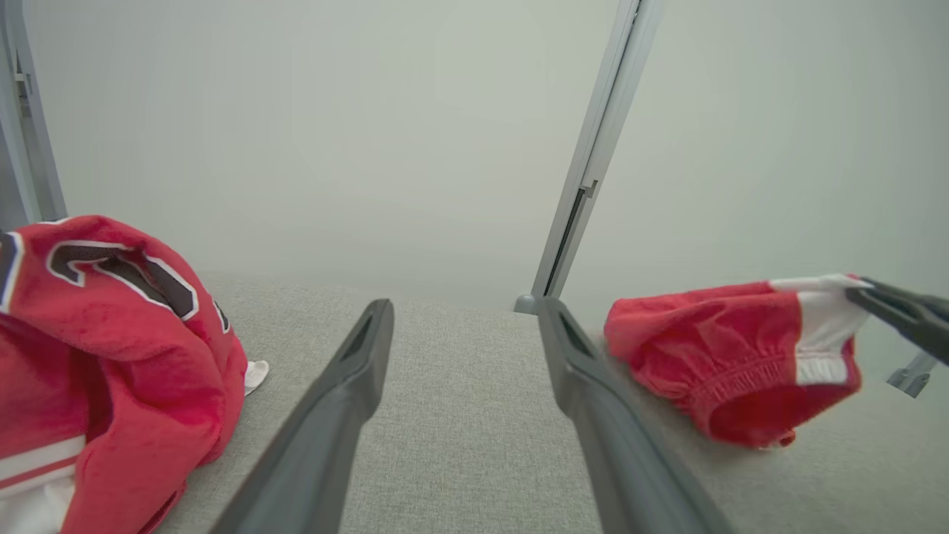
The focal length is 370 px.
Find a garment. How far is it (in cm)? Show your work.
Pixel: (726, 355)
Endpoints: (633, 377), (854, 355)
Size in pixels = √((854 - 633)² + (377 - 355)²) = 222 px
Actual size ≈ 15.8 cm
Distance = focal length · actual size / size in pixels = 370 · 15.8 / 222 = 26.3 cm
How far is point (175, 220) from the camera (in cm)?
67.5
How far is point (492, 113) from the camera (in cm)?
62.2
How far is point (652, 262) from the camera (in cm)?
75.1
